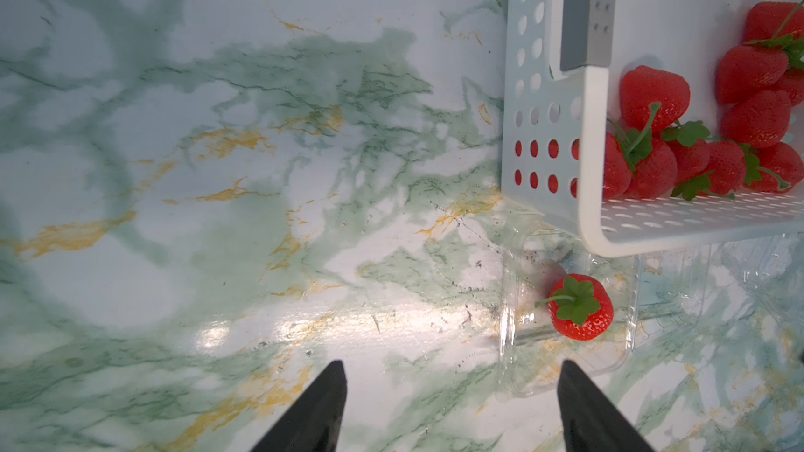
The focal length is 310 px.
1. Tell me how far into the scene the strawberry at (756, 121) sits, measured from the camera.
24.1 cm
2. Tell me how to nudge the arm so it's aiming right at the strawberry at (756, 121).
23.9 cm right, then 3.1 cm up
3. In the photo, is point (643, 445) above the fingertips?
no
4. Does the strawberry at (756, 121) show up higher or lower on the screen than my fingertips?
higher
